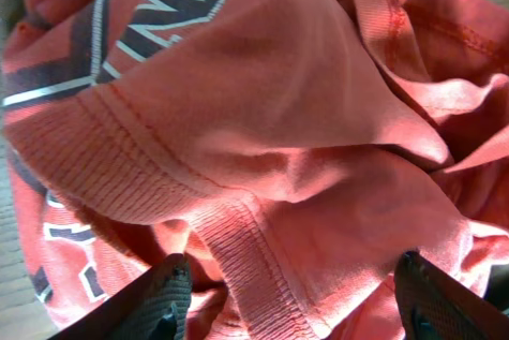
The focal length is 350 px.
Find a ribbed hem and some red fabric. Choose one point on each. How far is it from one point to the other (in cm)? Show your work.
Ribbed hem: pixel (80, 151), depth ≈ 6.5 cm
Red fabric: pixel (285, 121), depth ≈ 7.7 cm
Gap in the image plane ≈ 3.9 cm
Depth gap = 7.7 - 6.5 = 1.2 cm
Total distance = √(gap in the image plane² + depth gap²) = √(3.9² + 1.2²) = 4.1 cm
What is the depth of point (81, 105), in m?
0.066
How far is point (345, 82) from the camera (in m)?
0.086
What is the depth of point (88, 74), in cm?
10.1
